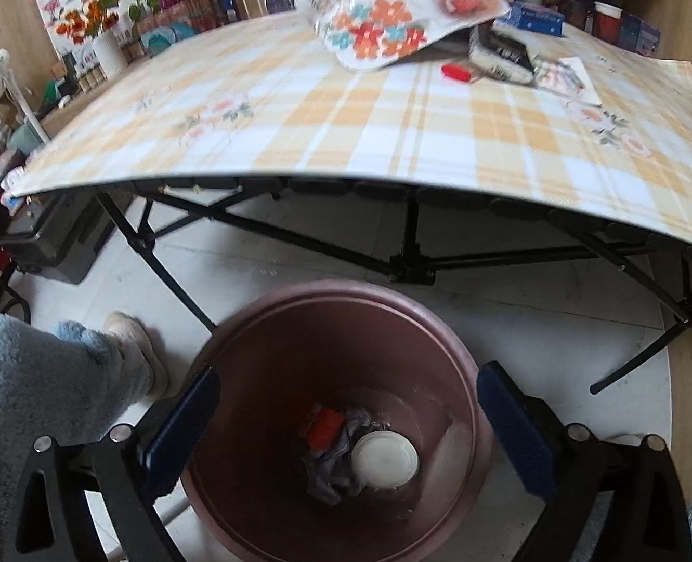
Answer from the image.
Question: Quick check: how far is the spot at pixel <403, 312> from the spot at pixel <481, 256>? Use centimetres. Number only.
Answer: 10.0

Question: Judge whether the spot at pixel <240, 50> lies more than 20 centimeters away from the camera. Yes or no?
Answer: yes

Question: Work out how far the spot at pixel <158, 249> is from the camera's viewpoint. Use centimetres. Number only.
Answer: 85.3

Question: Of the two, the spot at pixel <184, 526> and the spot at pixel <403, 312>, which one is farther back?
Answer: spot at pixel <184, 526>

